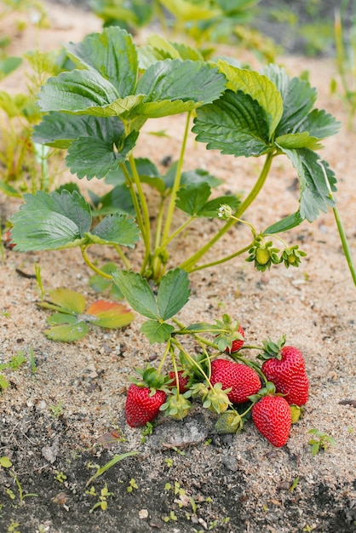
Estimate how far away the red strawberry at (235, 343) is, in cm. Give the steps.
Edges: (242, 327), (228, 353)
Real span ≈ 2.2 cm
Apparent span = √((242 − 228)² + (353 − 327)²) = 30 px
Focal length ≈ 1130 px
Depth = focal length × real span ÷ apparent span = 1130 × 2.2 ÷ 30 = 82.9 cm
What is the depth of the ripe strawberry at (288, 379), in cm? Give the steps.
Edges: (270, 358), (304, 404)
Real span ≈ 4.2 cm
Apparent span = √((304 − 270)² + (404 − 358)²) = 57 px
Depth = focal length × real span ÷ apparent span = 1130 × 4.2 ÷ 57 = 83.3 cm
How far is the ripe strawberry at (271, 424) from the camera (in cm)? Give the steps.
Edges: (276, 395), (276, 447)
Real span ≈ 3.7 cm
Apparent span = 447 − 395 = 52 px
Depth = focal length × real span ÷ apparent span = 1130 × 3.7 ÷ 52 = 80.4 cm
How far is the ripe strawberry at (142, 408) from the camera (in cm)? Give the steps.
Edges: (134, 384), (134, 427)
Real span ≈ 3.1 cm
Apparent span = 427 − 384 = 43 px
Depth = focal length × real span ÷ apparent span = 1130 × 3.1 ÷ 43 = 81.5 cm
